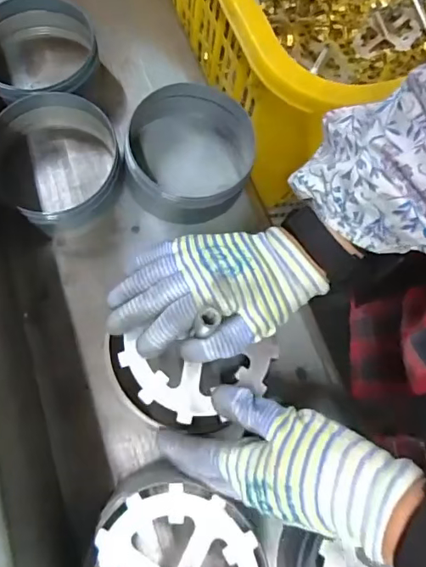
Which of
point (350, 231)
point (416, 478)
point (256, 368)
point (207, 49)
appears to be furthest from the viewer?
point (207, 49)

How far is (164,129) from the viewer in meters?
0.50

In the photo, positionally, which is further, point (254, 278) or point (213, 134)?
point (213, 134)

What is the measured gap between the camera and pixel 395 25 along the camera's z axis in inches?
34.43

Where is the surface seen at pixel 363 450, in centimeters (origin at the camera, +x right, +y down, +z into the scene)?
(8.6, 9.4, 32.3)

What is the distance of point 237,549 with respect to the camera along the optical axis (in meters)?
0.38

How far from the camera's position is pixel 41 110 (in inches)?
18.51

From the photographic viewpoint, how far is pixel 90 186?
0.51 metres

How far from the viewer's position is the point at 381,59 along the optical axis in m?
0.79

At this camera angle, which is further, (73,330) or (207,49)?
(207,49)

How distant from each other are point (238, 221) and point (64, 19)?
312 mm

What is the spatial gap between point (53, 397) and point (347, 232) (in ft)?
0.92

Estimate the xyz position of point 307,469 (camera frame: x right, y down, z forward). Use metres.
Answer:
(0.054, 0.107, 0.323)

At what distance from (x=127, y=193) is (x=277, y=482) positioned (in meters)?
0.30

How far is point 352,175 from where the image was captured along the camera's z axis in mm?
322

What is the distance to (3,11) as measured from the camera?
0.47 meters

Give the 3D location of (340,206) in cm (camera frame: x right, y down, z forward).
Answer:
(8.8, -5.7, 34.7)

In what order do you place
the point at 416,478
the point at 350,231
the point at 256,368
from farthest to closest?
the point at 256,368 > the point at 350,231 > the point at 416,478

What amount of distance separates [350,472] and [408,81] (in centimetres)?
25.2

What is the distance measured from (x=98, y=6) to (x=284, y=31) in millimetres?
435

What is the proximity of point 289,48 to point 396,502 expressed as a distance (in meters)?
0.79

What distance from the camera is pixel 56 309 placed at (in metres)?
0.46

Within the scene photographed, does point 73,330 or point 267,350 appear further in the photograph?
point 73,330
